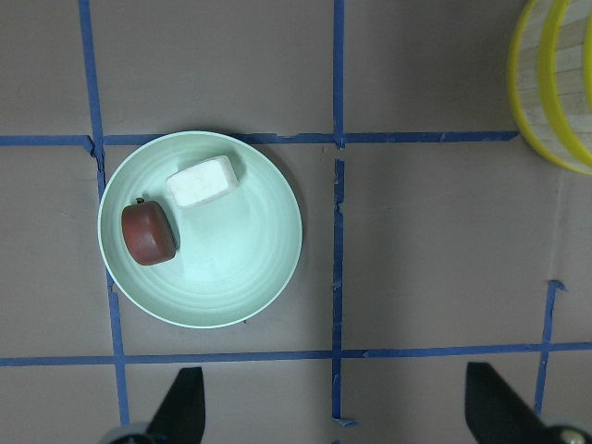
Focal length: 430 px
depth from camera for point x=403, y=213
18.0 inches

If I'm looking through this camera, how far away is point x=491, y=254?
18.5 inches

Roughly how much farther back than point x=150, y=49 is point x=529, y=357?
3.3 inches

Give me the range from the camera to point x=511, y=353.
19.5 inches

Estimate the camera's range to point x=70, y=110.
16.6 inches

How much distance separates the camera from point x=139, y=209?
16.1 inches

Measure point x=403, y=213 to point x=511, y=353, straight line.
8.4 inches

